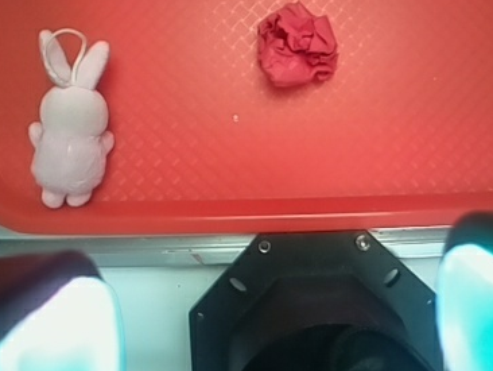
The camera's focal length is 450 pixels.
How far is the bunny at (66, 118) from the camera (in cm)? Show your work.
Actual size ≈ 3.9 cm
Edge pixels: (38, 120), (108, 116)
Size in the image = √((108 - 38)² + (120 - 116)²) = 70 px
Depth = focal length · actual size / size in the image = 450 · 3.9 / 70 = 25.1 cm
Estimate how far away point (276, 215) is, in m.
0.270
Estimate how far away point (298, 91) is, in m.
0.287
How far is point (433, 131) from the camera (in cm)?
28.8
